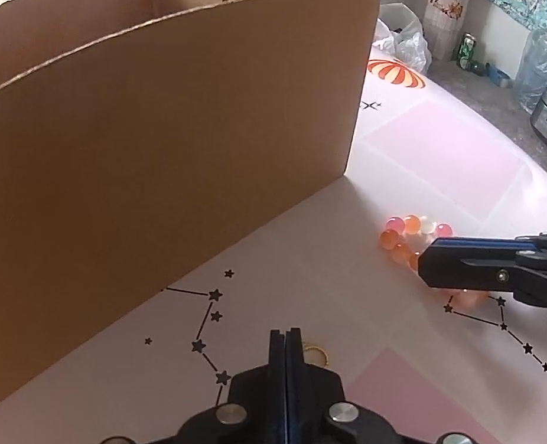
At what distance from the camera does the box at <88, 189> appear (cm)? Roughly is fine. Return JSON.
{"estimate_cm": 8}

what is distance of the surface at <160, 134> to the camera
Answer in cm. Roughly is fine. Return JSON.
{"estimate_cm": 9}

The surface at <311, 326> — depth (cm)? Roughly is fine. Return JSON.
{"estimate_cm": 12}

